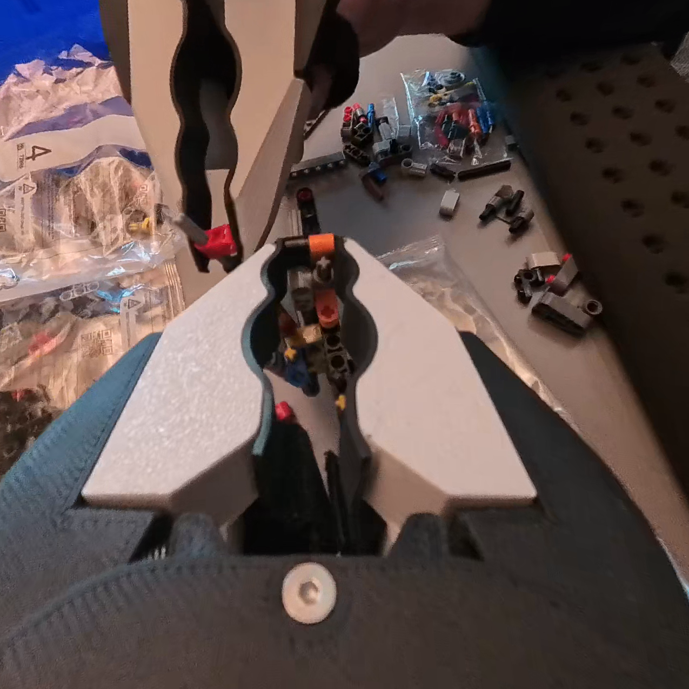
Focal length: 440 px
- Checking: how far is the surface at (606, 160) from my camera right now in metres?
- About 0.23 m from the camera.
- Distance of the surface at (607, 686) relative to the surface at (648, 107) in metres?
- The distance is about 0.29 m.
- What's the depth to the surface at (433, 160) in metres?
- About 0.27 m.
- How much more depth does the surface at (256, 23) have than the surface at (607, 686) in metres?
- 0.08 m.
- Checking: how far is the surface at (299, 215) from my camera right now in metres?
- I'd say 0.27 m.
- distance the surface at (299, 215) and the surface at (256, 23)
(Unit: metres)
- Around 0.15 m.
- Not the pixel distance, the real one: how far is the surface at (606, 160) from the surface at (433, 160) in metres?
- I get 0.09 m.
- What's the depth of the surface at (535, 50) in this frame in metres?
- Around 0.27 m.
